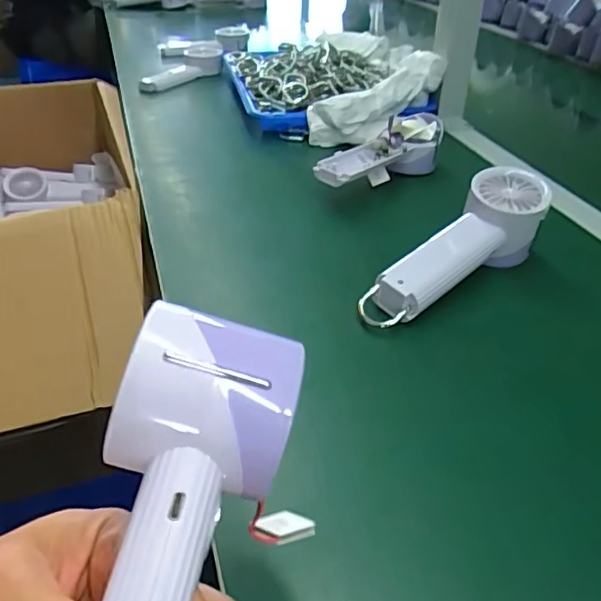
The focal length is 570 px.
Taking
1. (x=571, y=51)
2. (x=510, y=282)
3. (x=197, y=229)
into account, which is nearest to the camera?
(x=510, y=282)

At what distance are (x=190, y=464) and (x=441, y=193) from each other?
0.50 meters

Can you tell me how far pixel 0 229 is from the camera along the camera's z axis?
55.5 cm

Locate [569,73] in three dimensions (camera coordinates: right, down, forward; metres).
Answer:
(0.520, -0.439, 1.105)

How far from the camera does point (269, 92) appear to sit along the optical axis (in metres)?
0.79

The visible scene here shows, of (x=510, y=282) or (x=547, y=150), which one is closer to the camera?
(x=510, y=282)

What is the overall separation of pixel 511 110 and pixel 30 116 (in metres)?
1.00

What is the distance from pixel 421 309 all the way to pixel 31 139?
818 mm

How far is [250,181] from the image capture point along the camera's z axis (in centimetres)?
60.5

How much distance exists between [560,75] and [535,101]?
0.10 m

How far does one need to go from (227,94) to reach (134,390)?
767 mm

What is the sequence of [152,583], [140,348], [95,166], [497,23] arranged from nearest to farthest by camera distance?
[152,583] → [140,348] → [95,166] → [497,23]

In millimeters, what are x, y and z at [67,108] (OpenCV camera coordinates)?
(-384, -316, 943)

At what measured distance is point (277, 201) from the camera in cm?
56.4

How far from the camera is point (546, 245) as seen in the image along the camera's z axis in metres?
0.50

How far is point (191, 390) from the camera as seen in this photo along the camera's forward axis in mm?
192

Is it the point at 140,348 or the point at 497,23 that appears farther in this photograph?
the point at 497,23

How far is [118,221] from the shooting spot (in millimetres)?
587

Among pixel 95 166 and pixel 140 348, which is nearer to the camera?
pixel 140 348

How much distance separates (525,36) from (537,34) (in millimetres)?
25

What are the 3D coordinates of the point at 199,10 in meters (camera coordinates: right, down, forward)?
(-0.263, -0.752, 1.480)

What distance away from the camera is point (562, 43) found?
1124 millimetres

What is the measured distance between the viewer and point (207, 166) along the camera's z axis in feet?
2.10
